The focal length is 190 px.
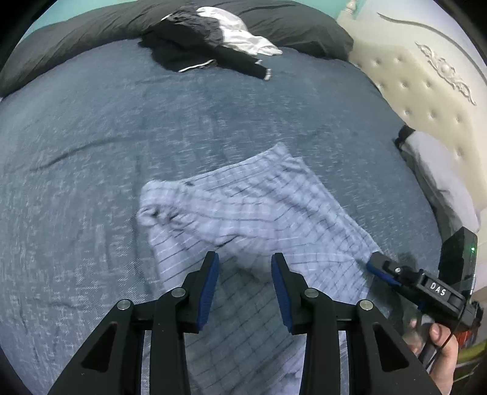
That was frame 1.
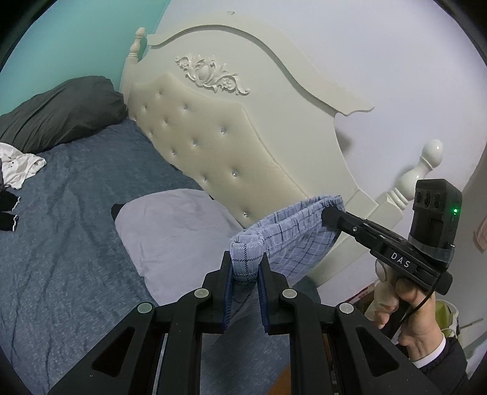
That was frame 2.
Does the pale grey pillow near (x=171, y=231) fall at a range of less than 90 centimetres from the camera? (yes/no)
yes
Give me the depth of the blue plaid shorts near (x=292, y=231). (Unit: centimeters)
15.2 centimetres
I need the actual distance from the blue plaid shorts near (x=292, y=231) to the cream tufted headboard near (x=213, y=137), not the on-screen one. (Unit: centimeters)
50.5 centimetres
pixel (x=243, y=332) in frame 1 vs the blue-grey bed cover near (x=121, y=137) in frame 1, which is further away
the blue-grey bed cover near (x=121, y=137) in frame 1
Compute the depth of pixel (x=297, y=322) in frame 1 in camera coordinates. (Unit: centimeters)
6.3 centimetres
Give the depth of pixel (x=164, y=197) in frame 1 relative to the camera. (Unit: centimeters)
15.5 centimetres
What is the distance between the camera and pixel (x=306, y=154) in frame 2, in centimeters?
45.3 centimetres
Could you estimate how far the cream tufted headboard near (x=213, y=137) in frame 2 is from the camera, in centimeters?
57.0 centimetres
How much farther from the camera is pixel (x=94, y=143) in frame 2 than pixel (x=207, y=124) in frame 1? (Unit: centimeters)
36.3 centimetres
